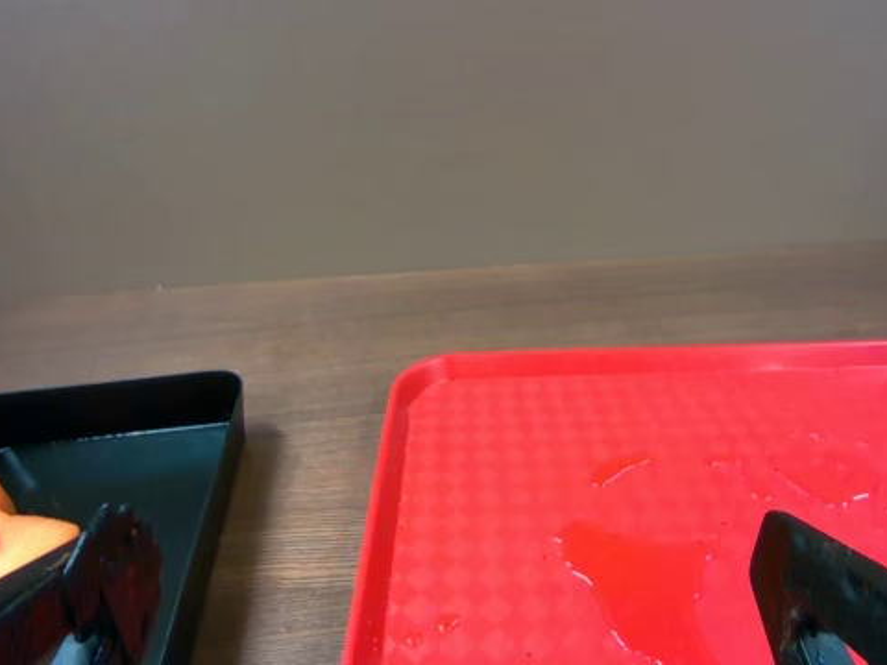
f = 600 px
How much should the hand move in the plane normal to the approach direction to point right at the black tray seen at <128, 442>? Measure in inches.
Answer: left 8.5 / down 6.5
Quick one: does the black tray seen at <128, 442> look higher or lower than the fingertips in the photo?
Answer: higher
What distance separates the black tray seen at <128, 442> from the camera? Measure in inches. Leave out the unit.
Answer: 15.4
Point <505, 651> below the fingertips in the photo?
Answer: yes
